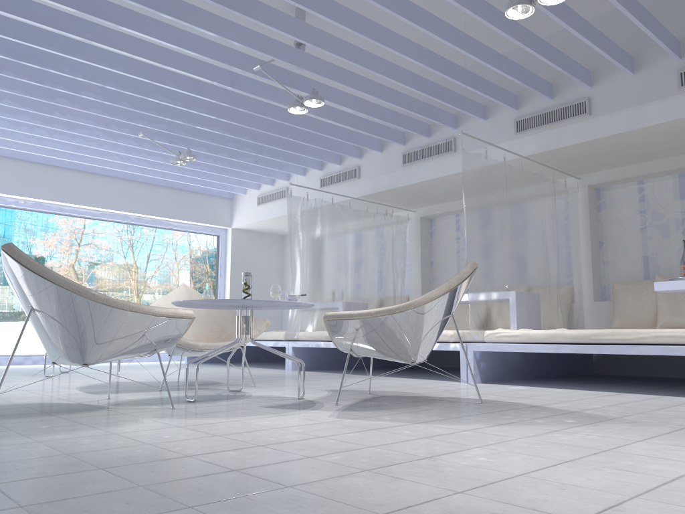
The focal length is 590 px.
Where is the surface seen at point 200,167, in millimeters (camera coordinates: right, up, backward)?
(-1818, 1142, -7589)

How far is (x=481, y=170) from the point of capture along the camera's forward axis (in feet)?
16.0

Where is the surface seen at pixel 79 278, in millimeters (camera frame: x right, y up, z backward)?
(-4085, -327, -9207)

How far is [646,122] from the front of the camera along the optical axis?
4.69m

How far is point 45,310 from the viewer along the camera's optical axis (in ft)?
8.70

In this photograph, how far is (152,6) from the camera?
12.7 ft

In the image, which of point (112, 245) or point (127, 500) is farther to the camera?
point (112, 245)

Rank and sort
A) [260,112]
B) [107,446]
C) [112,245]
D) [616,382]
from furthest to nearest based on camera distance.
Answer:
[112,245], [260,112], [616,382], [107,446]

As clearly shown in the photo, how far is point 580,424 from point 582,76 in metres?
3.53

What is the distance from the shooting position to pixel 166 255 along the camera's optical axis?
33.6 feet

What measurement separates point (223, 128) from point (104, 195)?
2518mm

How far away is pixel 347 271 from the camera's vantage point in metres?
6.73

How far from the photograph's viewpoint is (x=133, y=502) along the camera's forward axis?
122cm

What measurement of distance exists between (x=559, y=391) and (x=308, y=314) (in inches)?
122

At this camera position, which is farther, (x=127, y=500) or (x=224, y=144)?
(x=224, y=144)

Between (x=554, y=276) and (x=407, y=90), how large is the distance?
2.63m

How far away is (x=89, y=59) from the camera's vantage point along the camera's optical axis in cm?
461

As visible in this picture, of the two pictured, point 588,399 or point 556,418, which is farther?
point 588,399

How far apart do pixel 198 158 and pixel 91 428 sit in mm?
5356

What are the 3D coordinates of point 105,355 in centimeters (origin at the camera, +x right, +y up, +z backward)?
(-108, -45, -270)

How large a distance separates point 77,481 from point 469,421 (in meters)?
1.56

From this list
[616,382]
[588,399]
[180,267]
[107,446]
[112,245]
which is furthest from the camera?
[180,267]

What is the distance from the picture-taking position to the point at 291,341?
609cm
